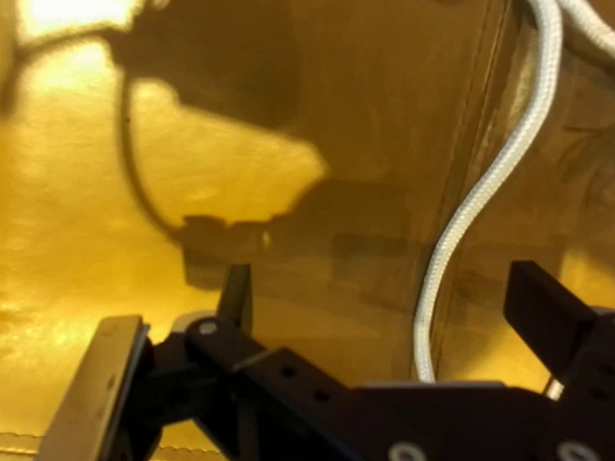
Prompt: Is the tan chair seat @ 98,276 in excess of 8cm from the lens?
Response: yes

Prompt: Please report the distance between the lens and point 154,226. Roughly is fine. Answer in a sentence.
Response: The depth is 19cm.

Prompt: Of point 533,343 and point 45,212, is the latter farther from the camera?
Response: yes

Prompt: Estimate the camera's range to point 39,95. Roughly is fine. Tell me briefly.
Response: Around 17cm.

Prompt: Find the distance between point 21,384 and the camera. Roughly is fine. Answer in a sentence.
Response: Point 21,384 sits about 20cm away.

Prompt: Find the depth of point 484,223. Roughly is fine. Tell me briefly.
Response: Depth: 18cm.

